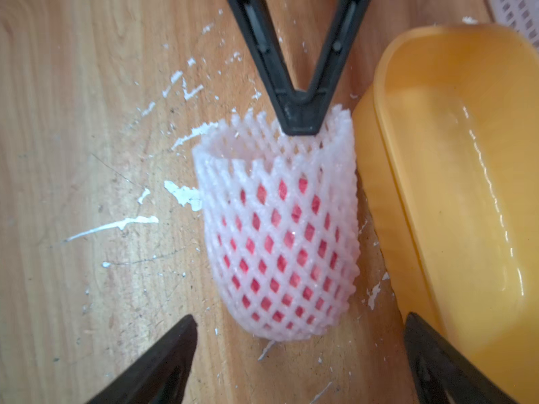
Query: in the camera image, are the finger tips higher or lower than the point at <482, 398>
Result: higher
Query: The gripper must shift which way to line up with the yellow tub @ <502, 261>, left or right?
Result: right
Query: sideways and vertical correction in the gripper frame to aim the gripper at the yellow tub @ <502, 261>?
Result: right: 19.6 centimetres and down: 6.4 centimetres
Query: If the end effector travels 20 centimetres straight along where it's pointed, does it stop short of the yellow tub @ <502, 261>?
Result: no
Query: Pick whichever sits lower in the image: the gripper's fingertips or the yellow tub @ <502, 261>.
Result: the gripper's fingertips
